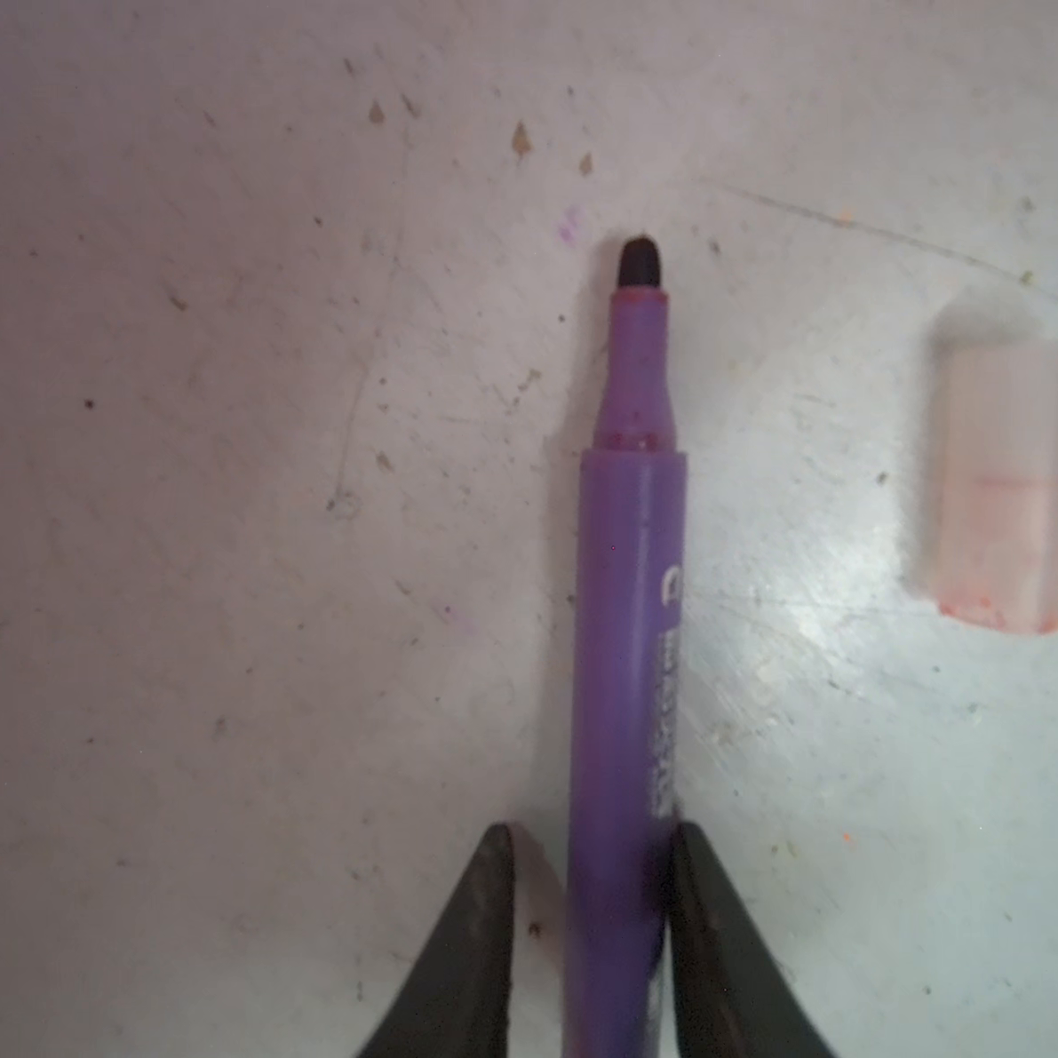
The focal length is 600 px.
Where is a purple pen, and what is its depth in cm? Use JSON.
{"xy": [630, 464], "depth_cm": 7.7}
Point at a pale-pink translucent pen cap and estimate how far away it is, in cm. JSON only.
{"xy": [1009, 386], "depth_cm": 8.6}
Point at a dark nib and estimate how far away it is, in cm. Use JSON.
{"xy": [642, 272], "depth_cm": 8.2}
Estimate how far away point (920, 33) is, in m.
0.081
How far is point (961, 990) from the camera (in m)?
0.100
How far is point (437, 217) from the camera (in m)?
0.084
